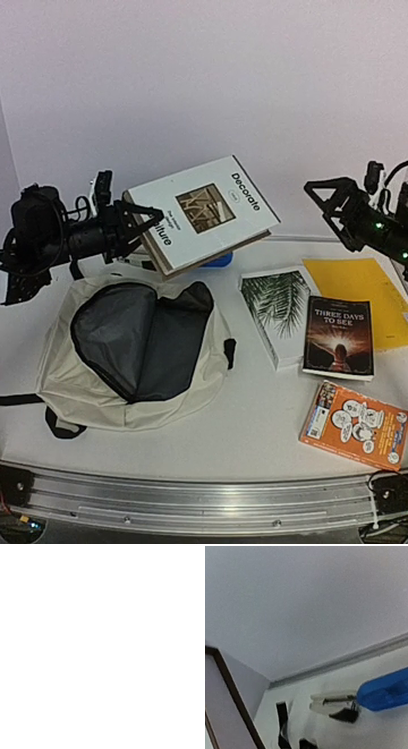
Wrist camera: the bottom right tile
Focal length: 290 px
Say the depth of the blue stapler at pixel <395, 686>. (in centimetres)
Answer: 49
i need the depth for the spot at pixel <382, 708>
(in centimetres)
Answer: 52
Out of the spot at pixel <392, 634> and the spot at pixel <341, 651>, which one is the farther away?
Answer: spot at pixel <341, 651>
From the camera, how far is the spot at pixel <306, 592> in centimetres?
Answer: 61
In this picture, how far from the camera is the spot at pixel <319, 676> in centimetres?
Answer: 77
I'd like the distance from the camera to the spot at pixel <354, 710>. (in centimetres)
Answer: 57
